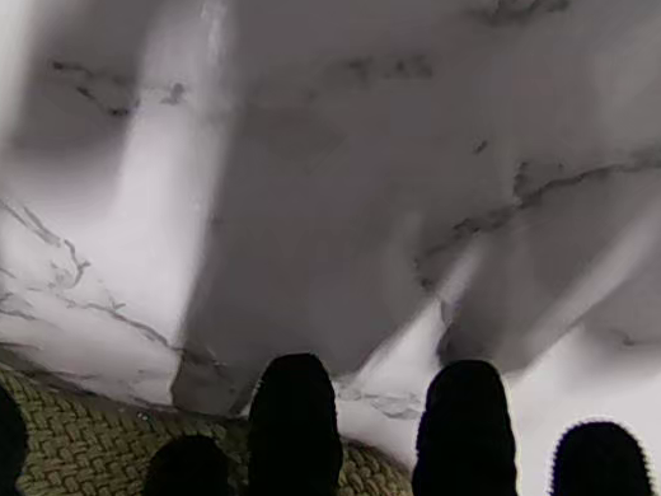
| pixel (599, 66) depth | 10 centimetres |
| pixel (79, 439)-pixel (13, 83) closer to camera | pixel (13, 83) |
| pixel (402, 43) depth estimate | 10 centimetres |
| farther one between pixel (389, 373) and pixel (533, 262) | pixel (389, 373) |
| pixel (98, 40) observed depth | 11 centimetres |
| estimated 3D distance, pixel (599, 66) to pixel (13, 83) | 9 centimetres |
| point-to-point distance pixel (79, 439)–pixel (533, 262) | 11 centimetres |
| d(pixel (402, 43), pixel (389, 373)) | 8 centimetres |
